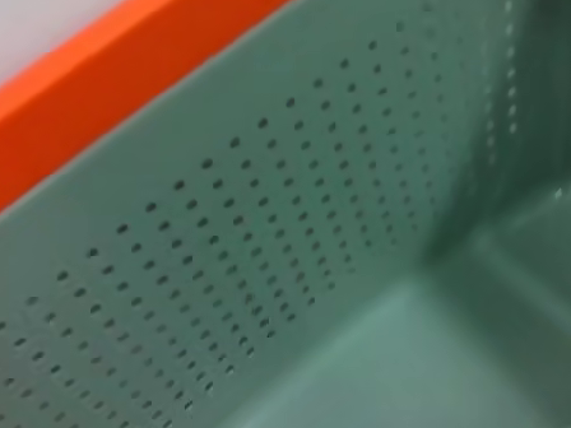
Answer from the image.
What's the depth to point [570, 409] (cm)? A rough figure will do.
About 30 cm.
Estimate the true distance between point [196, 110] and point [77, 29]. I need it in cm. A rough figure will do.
About 4 cm.
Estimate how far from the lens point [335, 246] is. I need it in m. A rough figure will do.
About 0.29 m.
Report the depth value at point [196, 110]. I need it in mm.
About 202 mm.
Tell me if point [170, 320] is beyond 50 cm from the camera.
No.
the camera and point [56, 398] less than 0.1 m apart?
No.
